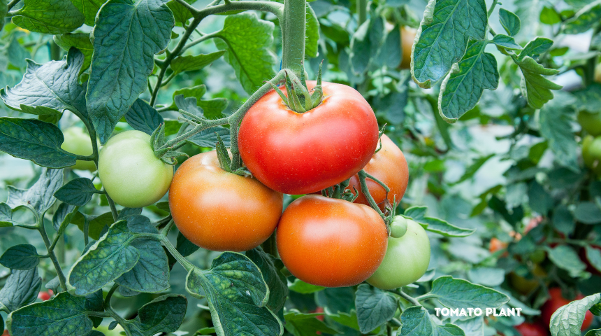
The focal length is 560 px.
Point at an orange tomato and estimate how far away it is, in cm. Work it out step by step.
Pixel: (222, 206)
Opposite edges: (172, 183), (274, 229)
Apparent size = √((274 - 172)² + (229 - 183)²) = 112 px
True size ≈ 7.0 cm
Distance from the camera = focal length × true size / apparent size = 560 × 7.0 / 112 = 35.0 cm
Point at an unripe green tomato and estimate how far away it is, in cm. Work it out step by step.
Pixel: (133, 170)
Opposite edges: (110, 138), (154, 202)
Apparent size = √((154 - 110)² + (202 - 138)²) = 78 px
True size ≈ 4.8 cm
Distance from the camera = focal length × true size / apparent size = 560 × 4.8 / 78 = 34.5 cm
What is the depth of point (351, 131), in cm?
32.0
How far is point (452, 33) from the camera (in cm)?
33.5
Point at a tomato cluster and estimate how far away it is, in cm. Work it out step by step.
Pixel: (291, 171)
Opposite edges: (100, 159), (425, 232)
Apparent size = √((425 - 100)² + (232 - 159)²) = 333 px
True size ≈ 20.6 cm
Distance from the camera = focal length × true size / apparent size = 560 × 20.6 / 333 = 34.6 cm
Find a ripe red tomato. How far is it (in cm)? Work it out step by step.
Pixel: (308, 141)
Opposite edges: (241, 153), (377, 127)
Apparent size = √((377 - 241)² + (153 - 127)²) = 138 px
True size ≈ 8.0 cm
Distance from the camera = focal length × true size / apparent size = 560 × 8.0 / 138 = 32.5 cm
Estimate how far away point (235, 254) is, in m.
0.35
